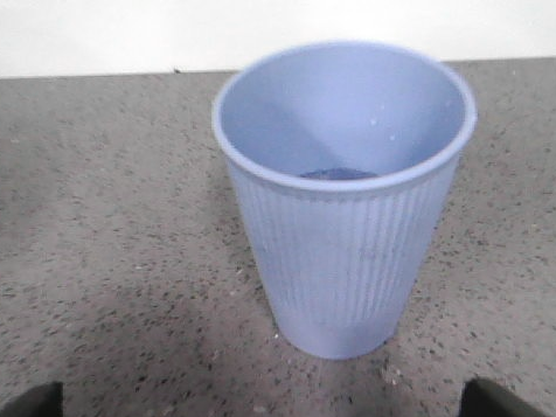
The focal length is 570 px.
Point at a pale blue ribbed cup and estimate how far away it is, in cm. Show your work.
Pixel: (375, 111)
Endpoints: (271, 304), (371, 44)
Size in the image = sqrt((371 - 271)^2 + (304 - 44)^2) = 279 px
Actual size: about 10.3 cm
Depth = focal length * actual size / size in the image = 570 * 10.3 / 279 = 21.0 cm
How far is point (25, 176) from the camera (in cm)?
34.6
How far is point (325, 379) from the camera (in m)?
0.236
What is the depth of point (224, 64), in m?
0.408
